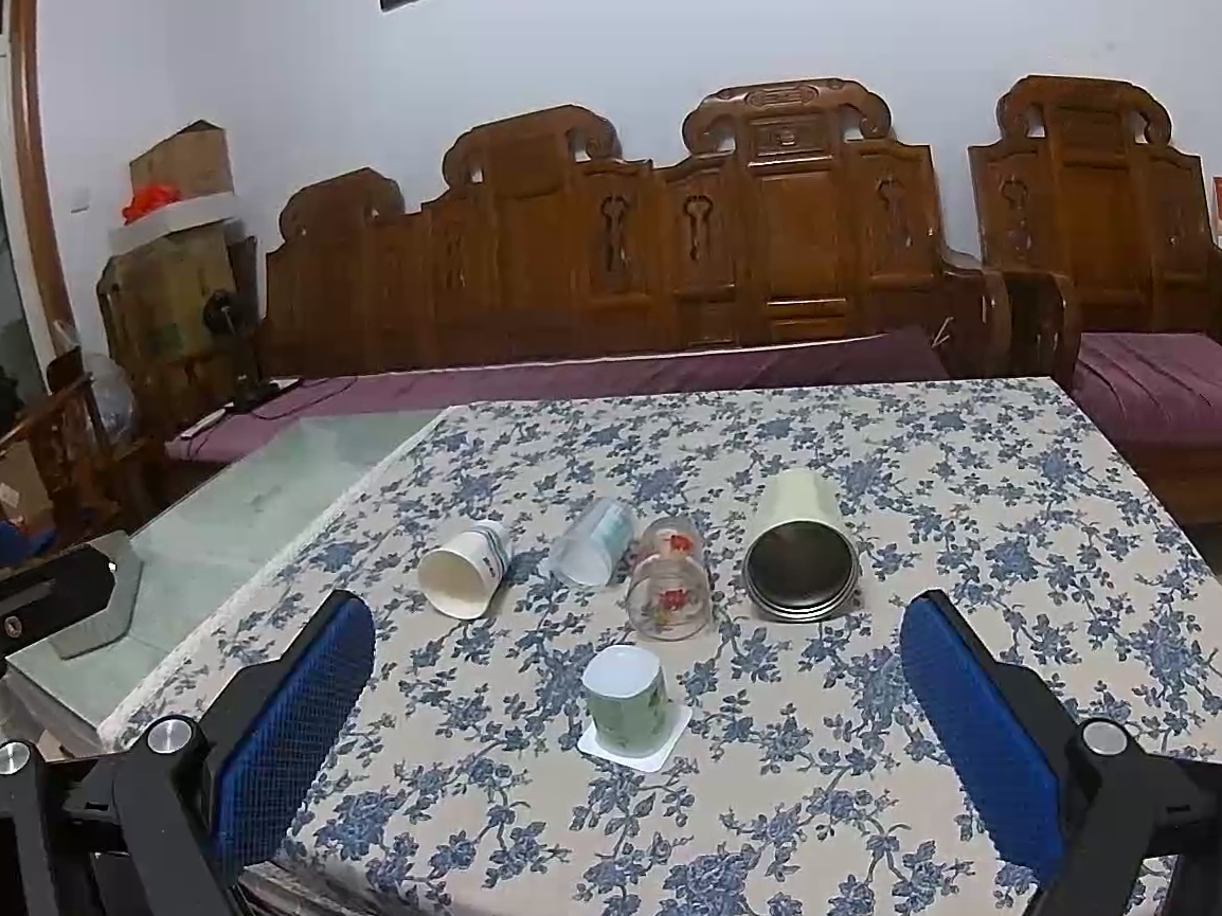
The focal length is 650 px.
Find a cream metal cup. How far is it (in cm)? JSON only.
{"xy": [801, 546], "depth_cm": 50.3}
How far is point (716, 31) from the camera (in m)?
1.462
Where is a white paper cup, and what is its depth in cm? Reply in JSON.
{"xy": [464, 568], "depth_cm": 53.9}
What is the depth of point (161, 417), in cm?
163.7
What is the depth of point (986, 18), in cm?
125.2
